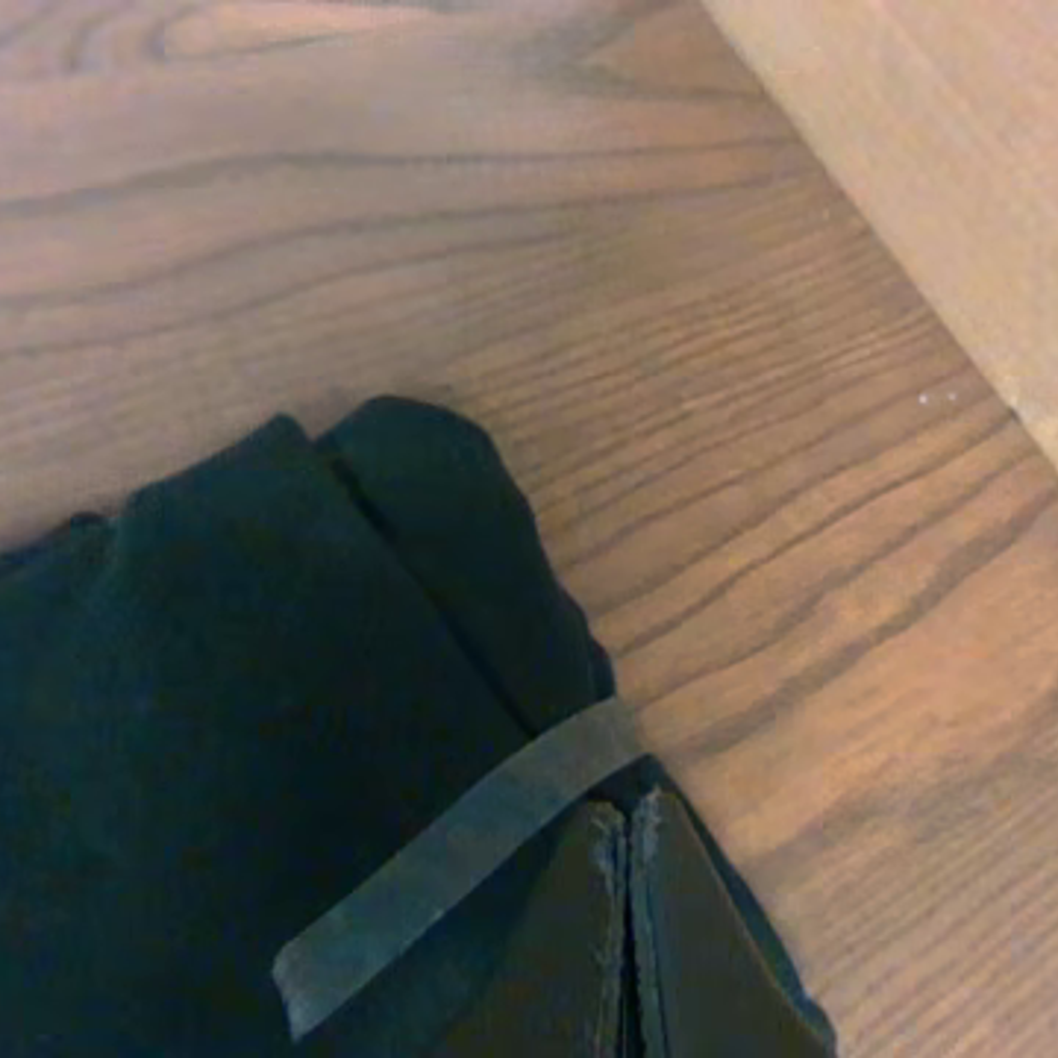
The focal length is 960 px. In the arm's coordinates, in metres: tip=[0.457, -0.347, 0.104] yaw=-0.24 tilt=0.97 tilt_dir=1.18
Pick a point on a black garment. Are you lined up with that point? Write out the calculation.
Black garment: at (77, 759)
Spot straight below the gripper: (506, 973)
Error right in the picture: about -0.075 m
Error up in the picture: about 0.026 m
Picture right, in the arm's axes = (cos(yaw), sin(yaw)) = (cos(-0.24), sin(-0.24)) = (0.971, -0.238)
Picture up, in the arm's axes = (-sin(yaw), cos(yaw)) = (0.238, 0.971)
Move = error right * picture right + error up * picture up = -0.075 * (0.971, -0.238) + 0.026 * (0.238, 0.971) = (-0.067, 0.043) m
New position = tip + move = (0.457, -0.347) + (-0.067, 0.043) = (0.390, -0.304) m
Length of the move = sqrt((-0.067)^2 + 0.043^2) = 0.080 m
Lined up (within 0.02 m)? 0.080 >= 0.02, so no
